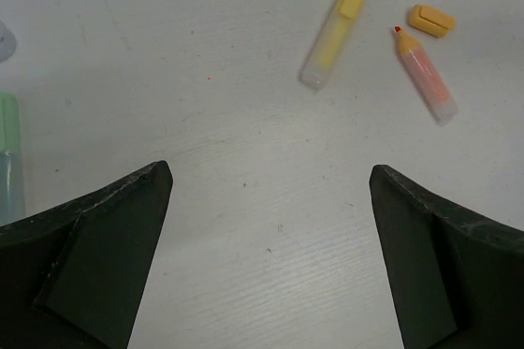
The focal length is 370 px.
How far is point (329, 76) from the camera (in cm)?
33.8
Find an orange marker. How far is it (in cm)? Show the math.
Pixel: (418, 65)
Endpoints: (396, 27), (450, 118)
Size in pixels = √((450 - 396)² + (118 - 27)²) = 106 px
Physical size ≈ 10.5 cm
Depth = focal length · physical size / size in pixels = 370 · 10.5 / 106 = 36.7 cm
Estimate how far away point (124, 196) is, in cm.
11.0
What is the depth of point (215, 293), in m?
0.276
